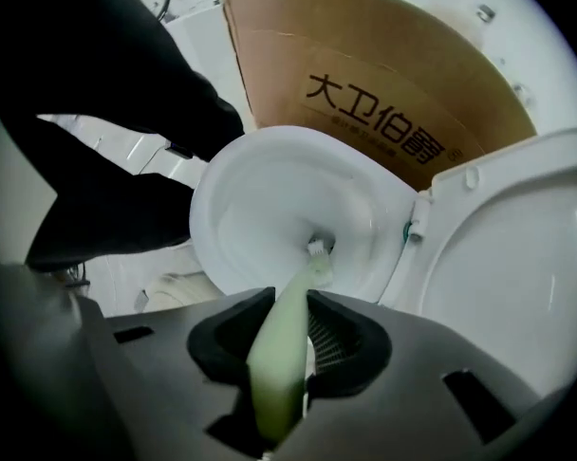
Prompt: Is the toilet bowl at (259, 197) less than 66 cm away from where the picture was taken?
Response: Yep

Prompt: Is the point at (328, 229) less than 30 cm away from where the picture was taken?
Response: Nope

Prompt: Is the point at (191, 258) less than 100 cm away from where the picture was taken?
Response: Yep

Prompt: Is the point at (413, 266) less than 9.2 cm away from where the picture was taken?
Response: Nope

